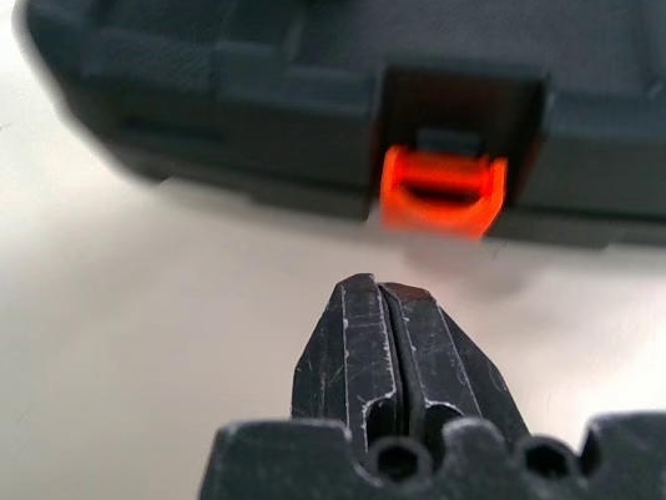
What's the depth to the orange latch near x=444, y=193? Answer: 12.0 centimetres
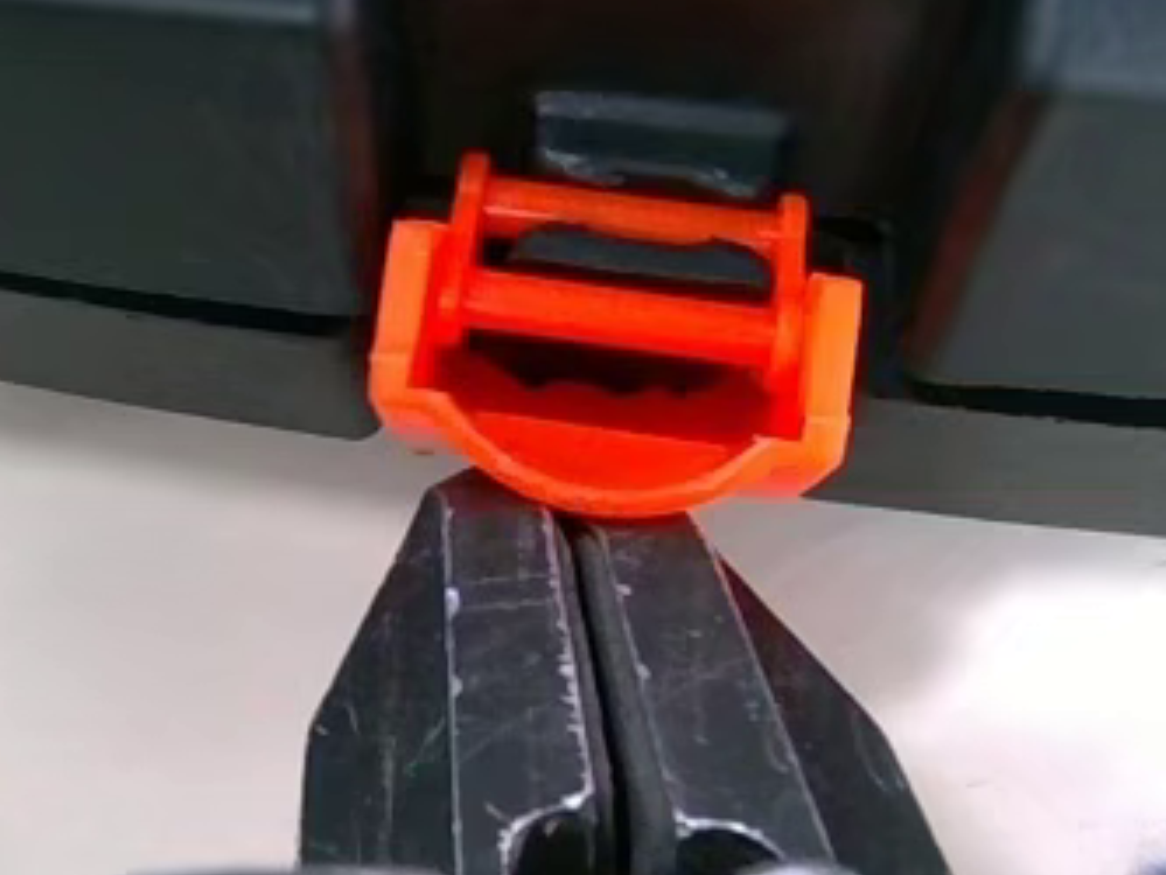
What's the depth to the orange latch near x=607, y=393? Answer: 8.3 centimetres
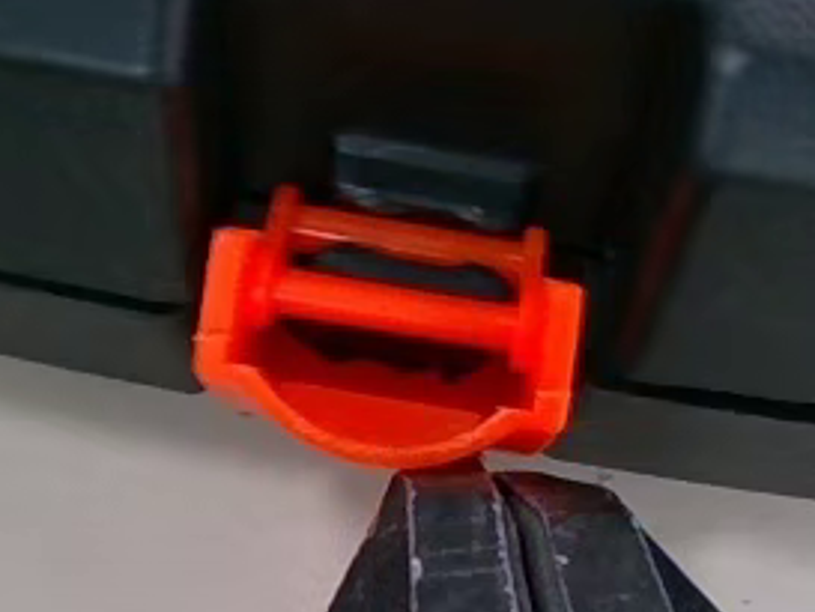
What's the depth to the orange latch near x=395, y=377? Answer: 8.7 centimetres
